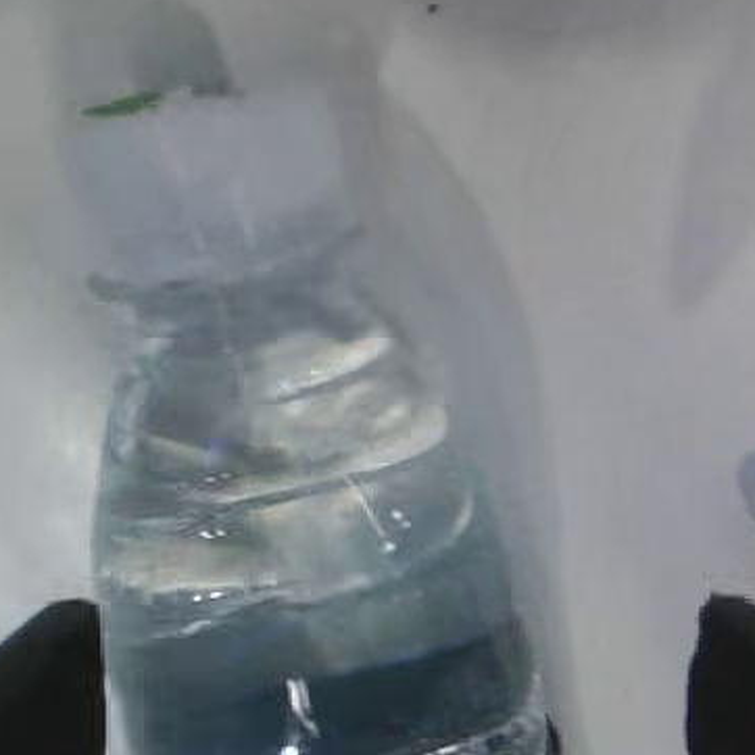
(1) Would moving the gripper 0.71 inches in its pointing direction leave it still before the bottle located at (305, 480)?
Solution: Yes
